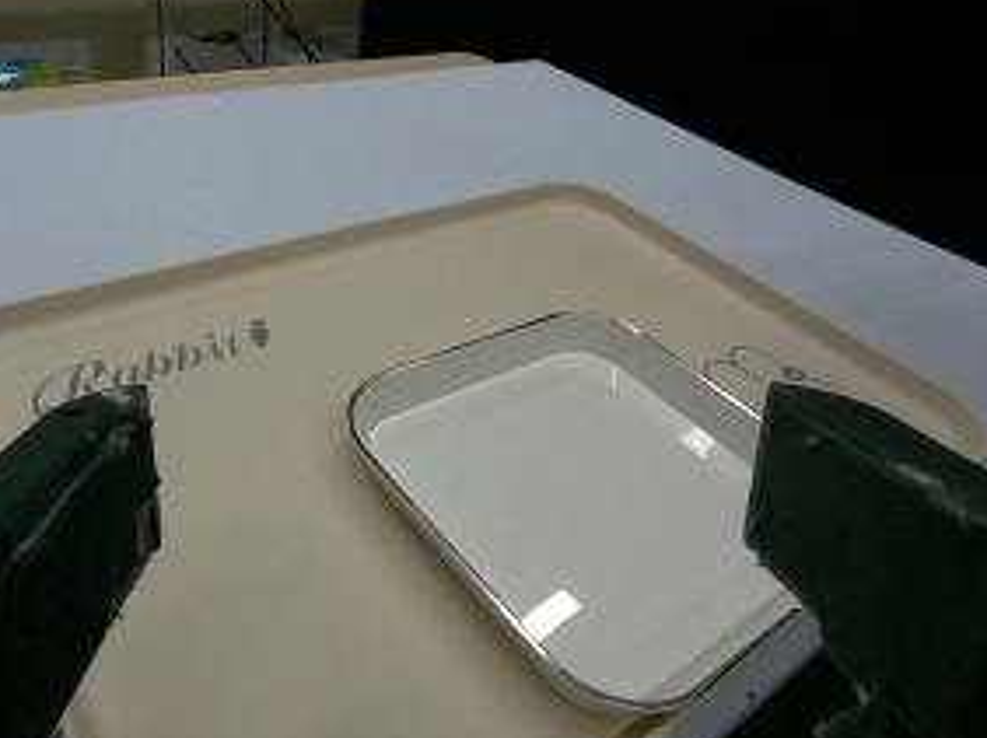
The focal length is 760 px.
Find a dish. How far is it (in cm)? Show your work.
Position in the image: (565, 491)
Edges: (479, 341), (743, 654)
Apparent size = √((743 − 479)² + (654 − 341)²) = 409 px
True size ≈ 15.6 cm
Depth = focal length × true size / apparent size = 760 × 15.6 / 409 = 29.0 cm
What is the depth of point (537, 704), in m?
0.220
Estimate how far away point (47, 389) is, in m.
0.291
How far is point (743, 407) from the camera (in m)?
0.320
